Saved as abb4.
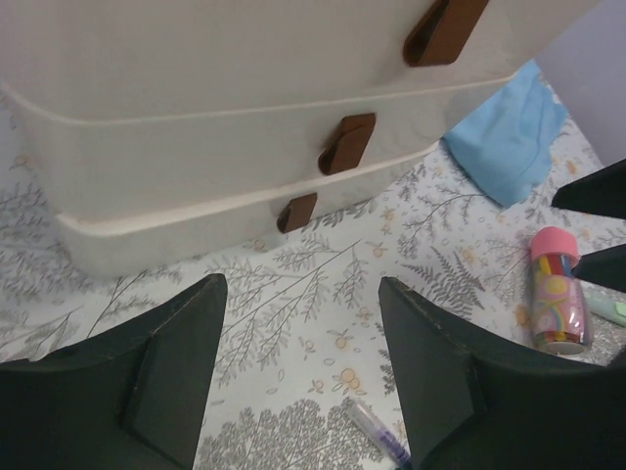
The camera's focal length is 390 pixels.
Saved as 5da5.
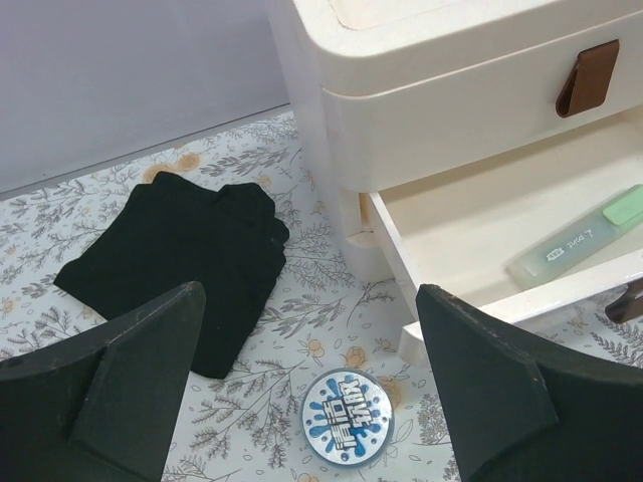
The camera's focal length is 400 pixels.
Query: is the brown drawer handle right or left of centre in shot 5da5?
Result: right
